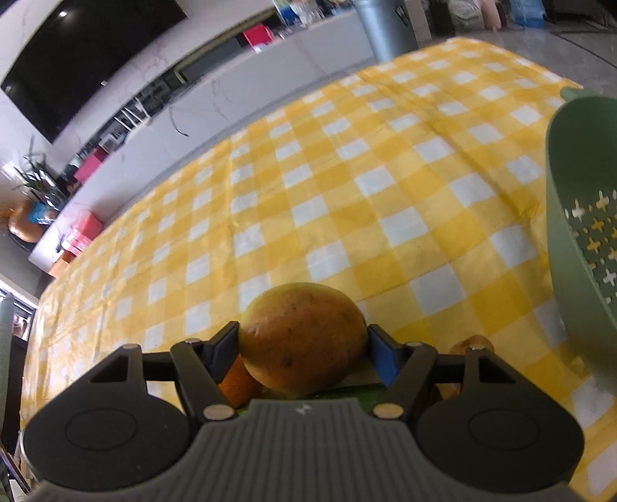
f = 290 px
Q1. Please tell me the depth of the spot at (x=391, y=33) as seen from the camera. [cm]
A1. 100

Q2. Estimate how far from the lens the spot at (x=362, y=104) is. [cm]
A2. 31

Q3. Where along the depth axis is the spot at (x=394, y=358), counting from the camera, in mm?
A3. 99

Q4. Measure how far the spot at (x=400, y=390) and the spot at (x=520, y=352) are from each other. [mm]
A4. 112

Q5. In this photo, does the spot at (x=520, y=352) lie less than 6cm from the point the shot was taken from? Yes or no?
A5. no

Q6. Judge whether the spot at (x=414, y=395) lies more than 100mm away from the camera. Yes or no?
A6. no

